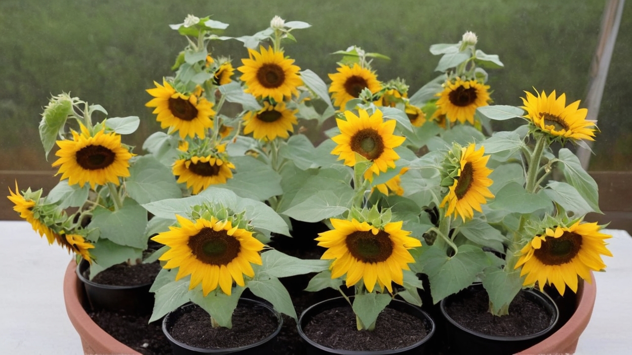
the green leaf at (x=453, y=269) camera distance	115 centimeters
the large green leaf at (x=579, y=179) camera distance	108 centimeters
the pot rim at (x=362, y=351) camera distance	107 centimeters
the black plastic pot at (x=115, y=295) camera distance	131 centimeters
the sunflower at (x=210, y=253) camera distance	101 centimeters
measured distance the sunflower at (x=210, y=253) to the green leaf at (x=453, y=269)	34 centimeters
